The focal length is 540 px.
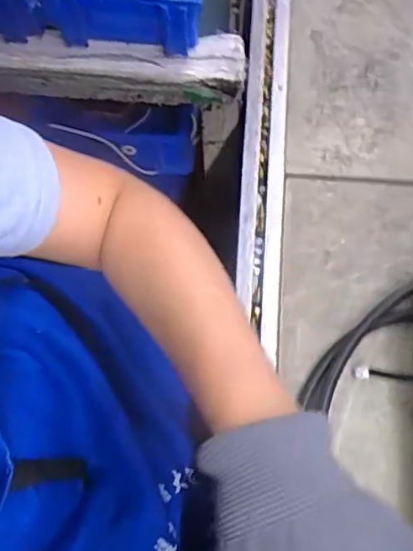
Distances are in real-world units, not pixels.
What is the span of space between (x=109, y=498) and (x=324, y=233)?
31.1 centimetres

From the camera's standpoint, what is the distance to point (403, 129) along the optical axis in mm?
521

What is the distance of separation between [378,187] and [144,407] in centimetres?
31.1

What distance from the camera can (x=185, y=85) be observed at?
52.0 centimetres

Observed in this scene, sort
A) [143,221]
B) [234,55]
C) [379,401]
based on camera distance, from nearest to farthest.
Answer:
[143,221] → [379,401] → [234,55]

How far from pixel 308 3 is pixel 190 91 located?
170 millimetres

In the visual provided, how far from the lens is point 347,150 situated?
0.515 meters

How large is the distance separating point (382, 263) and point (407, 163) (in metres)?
0.103

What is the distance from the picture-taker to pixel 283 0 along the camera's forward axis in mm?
572

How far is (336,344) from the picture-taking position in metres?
0.457

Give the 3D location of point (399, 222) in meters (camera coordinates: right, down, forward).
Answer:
(0.176, -0.049, 0.493)

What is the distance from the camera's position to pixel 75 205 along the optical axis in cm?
33.7

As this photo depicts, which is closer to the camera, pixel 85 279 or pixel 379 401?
pixel 379 401

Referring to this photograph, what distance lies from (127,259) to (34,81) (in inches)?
11.91

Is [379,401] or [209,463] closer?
[209,463]

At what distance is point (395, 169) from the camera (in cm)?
51.2

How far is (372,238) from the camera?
1.624ft

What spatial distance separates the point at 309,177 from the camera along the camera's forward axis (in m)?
0.514

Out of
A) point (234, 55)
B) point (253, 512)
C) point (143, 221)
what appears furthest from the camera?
point (234, 55)

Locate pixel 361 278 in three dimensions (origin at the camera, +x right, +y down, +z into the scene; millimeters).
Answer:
(138, 3, 482)

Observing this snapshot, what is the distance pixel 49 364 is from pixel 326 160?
12.69 inches

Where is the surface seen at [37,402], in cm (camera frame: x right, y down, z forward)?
(-14.9, 11.2, 47.9)

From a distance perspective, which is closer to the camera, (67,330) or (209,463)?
(209,463)
